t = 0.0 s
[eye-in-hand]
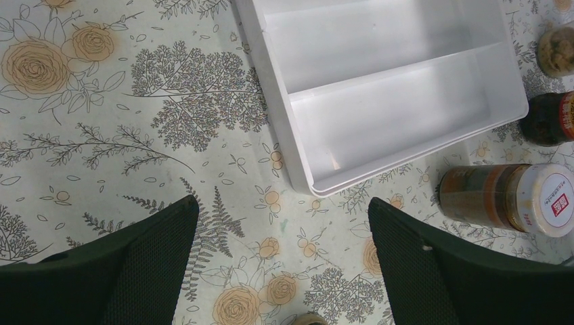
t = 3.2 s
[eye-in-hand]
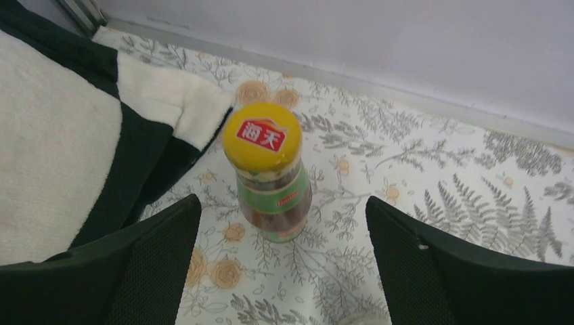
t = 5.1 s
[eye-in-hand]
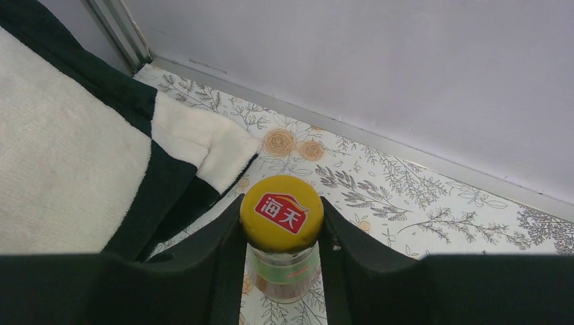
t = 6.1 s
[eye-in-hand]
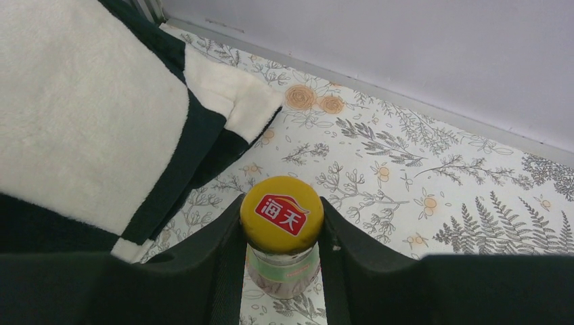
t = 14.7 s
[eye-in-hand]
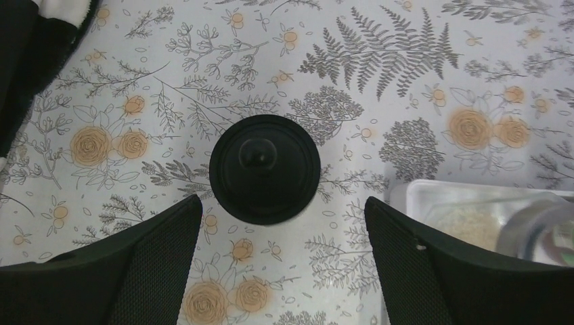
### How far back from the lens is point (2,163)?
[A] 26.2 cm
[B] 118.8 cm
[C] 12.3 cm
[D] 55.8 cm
A

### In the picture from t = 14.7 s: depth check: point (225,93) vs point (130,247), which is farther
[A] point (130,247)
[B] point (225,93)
B

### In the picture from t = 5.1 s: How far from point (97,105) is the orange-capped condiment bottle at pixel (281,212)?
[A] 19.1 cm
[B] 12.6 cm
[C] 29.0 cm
A

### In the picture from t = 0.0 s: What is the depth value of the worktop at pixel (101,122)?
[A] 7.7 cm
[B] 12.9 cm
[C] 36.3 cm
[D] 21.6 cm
D

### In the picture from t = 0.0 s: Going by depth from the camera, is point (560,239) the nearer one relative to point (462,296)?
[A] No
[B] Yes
A

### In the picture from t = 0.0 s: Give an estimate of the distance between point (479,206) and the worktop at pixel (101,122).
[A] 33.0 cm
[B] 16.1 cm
A

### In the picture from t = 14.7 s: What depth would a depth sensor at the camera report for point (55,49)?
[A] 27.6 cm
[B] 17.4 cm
A

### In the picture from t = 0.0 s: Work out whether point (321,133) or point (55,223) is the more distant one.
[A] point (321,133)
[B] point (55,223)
A

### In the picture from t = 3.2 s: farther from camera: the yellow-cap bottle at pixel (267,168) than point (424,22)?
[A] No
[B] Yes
A

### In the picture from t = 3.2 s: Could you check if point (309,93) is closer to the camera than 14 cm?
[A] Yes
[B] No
B

